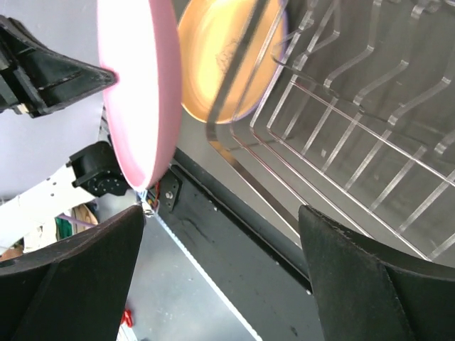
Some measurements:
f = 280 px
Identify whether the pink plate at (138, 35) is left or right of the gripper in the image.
The pink plate at (138, 35)? left.
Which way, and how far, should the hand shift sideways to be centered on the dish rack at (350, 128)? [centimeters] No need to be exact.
For the dish rack at (350, 128): 13 cm to the right.
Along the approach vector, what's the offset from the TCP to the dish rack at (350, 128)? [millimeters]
About 143 mm along the axis.
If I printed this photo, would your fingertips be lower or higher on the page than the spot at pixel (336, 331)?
In the photo, the fingertips appear higher than the spot at pixel (336, 331).
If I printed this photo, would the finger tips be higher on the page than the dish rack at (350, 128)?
No.
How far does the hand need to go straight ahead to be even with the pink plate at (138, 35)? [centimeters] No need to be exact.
About 19 cm.
